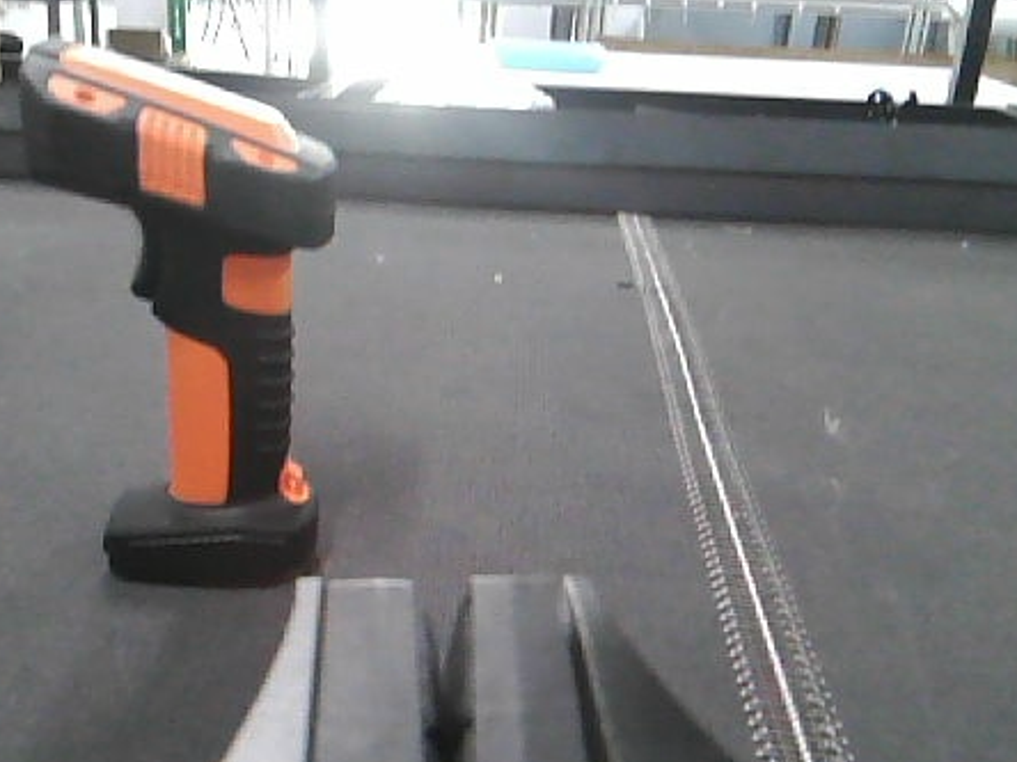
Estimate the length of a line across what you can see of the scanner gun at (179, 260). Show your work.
True span: about 18.3 cm
Edges: (179, 74), (179, 584)
Span in pixels = 584 - 74 = 510 px
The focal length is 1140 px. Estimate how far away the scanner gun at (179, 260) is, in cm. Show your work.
Distance = focal length * true span / span in pixels = 1140 * 18.3 / 510 = 40.9 cm
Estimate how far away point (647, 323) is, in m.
0.714
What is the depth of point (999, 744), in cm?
35.6
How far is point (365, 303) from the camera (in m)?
0.735
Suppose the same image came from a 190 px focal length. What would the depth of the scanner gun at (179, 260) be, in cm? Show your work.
Distance = focal length * true span / span in pixels = 190 * 18.3 / 510 = 6.8 cm
